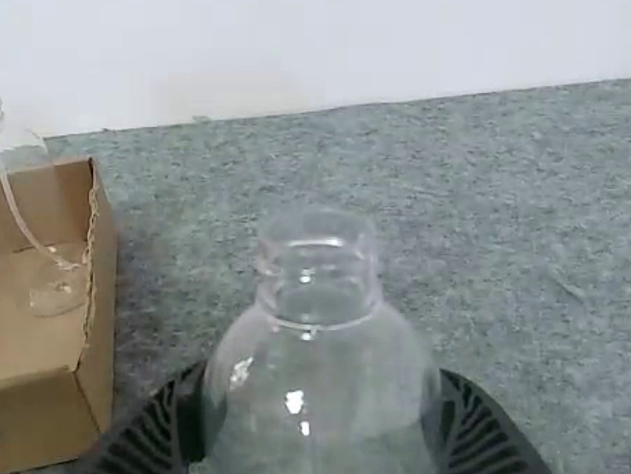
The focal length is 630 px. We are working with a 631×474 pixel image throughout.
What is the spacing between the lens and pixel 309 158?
47.3 cm

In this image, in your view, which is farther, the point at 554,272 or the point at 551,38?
the point at 551,38

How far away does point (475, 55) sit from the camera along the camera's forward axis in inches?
21.61

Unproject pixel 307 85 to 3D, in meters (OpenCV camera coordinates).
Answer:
(-0.007, -0.127, 0.536)

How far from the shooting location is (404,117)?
1.677 ft

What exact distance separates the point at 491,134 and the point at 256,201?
0.188 m

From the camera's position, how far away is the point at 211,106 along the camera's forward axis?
0.528 m

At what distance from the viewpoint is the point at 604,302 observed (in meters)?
0.351

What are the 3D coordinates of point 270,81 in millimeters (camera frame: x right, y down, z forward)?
(-37, -128, 526)

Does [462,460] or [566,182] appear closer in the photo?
[462,460]

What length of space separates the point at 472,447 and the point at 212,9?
1.471 feet

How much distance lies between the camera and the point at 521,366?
12.83 inches

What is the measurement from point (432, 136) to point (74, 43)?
0.911 feet

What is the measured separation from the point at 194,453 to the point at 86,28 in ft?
1.436

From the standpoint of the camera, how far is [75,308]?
1.241ft

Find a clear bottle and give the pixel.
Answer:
(319, 406)

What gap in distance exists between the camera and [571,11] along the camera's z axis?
0.537 metres

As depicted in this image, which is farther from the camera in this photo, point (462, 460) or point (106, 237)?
point (106, 237)
